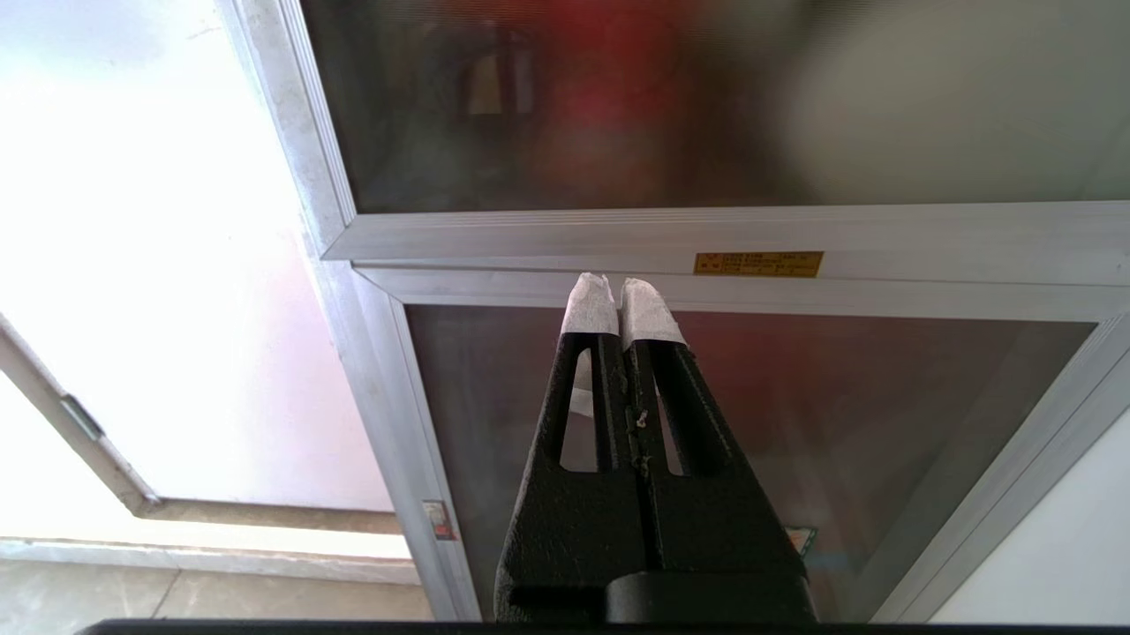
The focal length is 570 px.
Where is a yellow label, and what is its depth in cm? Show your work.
Position in the image: (755, 263)
Endpoints: (695, 264), (819, 264)
Size in the image = 819 - 695 = 124 px
Real size: about 8.4 cm
Distance from the camera = focal length * real size / size in the image = 570 * 8.4 / 124 = 38.6 cm
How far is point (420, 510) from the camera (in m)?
0.635
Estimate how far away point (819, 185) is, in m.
0.360
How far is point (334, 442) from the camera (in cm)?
93.0
